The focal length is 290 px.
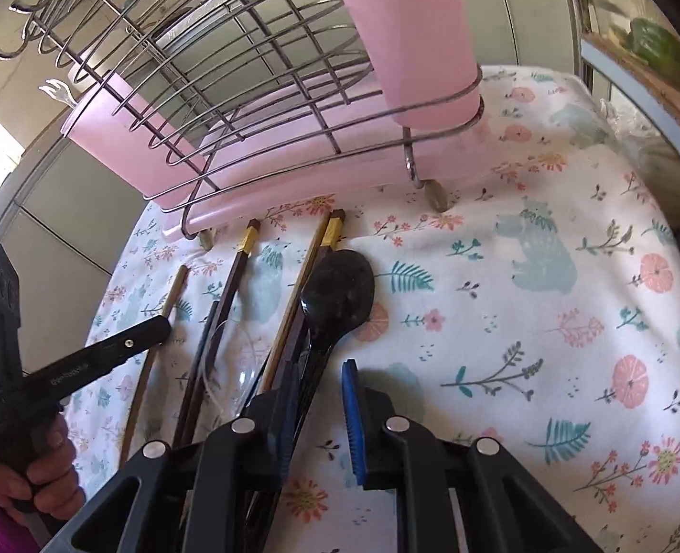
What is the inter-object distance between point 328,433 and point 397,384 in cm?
3.8

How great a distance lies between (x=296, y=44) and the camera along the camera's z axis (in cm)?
70.7

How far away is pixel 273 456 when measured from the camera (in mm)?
67

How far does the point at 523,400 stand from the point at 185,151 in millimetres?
278

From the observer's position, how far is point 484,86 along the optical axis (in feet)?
0.647

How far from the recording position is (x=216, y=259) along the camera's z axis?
0.713 ft

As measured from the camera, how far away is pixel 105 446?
0.160m

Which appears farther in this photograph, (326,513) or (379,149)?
(379,149)

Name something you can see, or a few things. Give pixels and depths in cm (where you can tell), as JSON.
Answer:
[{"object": "clear plastic spoon", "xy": [248, 373]}, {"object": "black spoon", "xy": [339, 287], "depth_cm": 14.3}]

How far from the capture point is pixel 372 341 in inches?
5.36

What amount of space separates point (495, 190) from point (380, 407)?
143 mm

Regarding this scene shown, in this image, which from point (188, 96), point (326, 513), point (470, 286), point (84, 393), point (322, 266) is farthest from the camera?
point (188, 96)

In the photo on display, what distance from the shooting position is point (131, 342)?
0.516ft

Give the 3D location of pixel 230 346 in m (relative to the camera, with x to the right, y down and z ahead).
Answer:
(-0.066, 0.042, 0.166)

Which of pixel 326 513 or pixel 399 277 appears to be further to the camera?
pixel 399 277

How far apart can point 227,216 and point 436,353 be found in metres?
0.163

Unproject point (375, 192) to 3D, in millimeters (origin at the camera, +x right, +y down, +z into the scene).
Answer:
(23, -55, 188)

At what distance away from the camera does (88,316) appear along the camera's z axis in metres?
0.578
